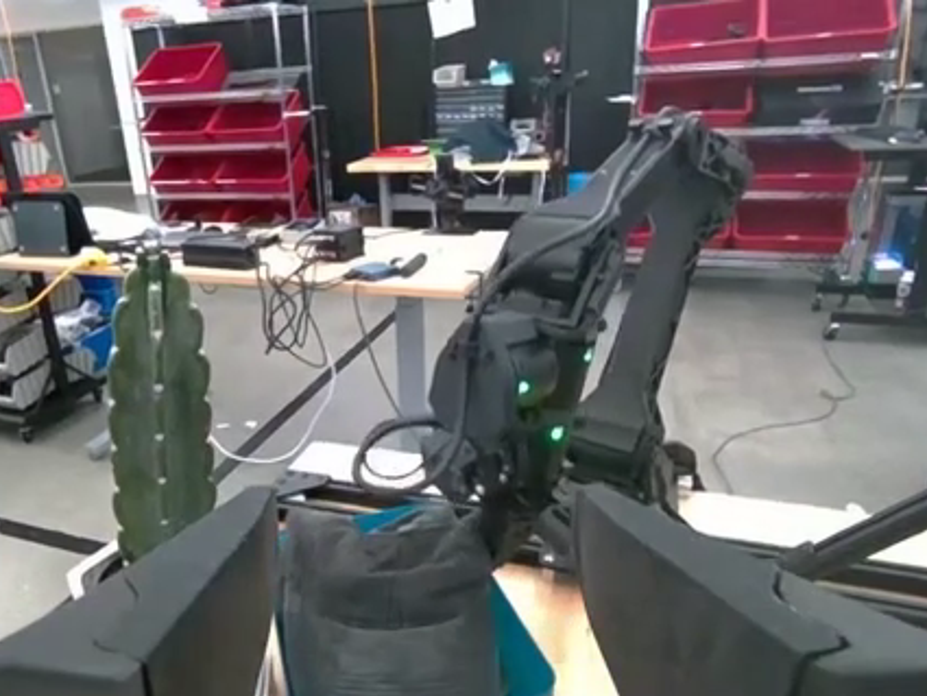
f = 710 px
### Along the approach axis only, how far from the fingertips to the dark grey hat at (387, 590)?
0.353 m

